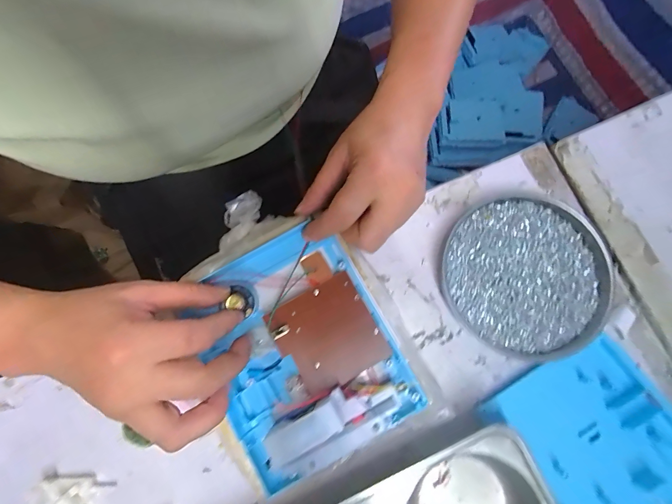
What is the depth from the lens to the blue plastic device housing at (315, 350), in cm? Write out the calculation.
Edge pixels: (241, 256), (347, 456)
Actual size parallel to the image plane ≈ 16.4 cm
Apparent size = √((347 − 241)² + (456 − 256)²) = 226 px
Focal length ≈ 330 px
Distance from the camera = focal length × actual size ÷ apparent size = 330 × 16.4 ÷ 226 = 23.9 cm
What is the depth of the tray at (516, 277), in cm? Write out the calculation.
Edge pixels: (438, 277), (614, 277)
Actual size parallel to the image plane ≈ 15.2 cm
Apparent size = 614 − 438 = 176 px
Distance from the camera = focal length × actual size ÷ apparent size = 330 × 15.2 ÷ 176 = 28.5 cm
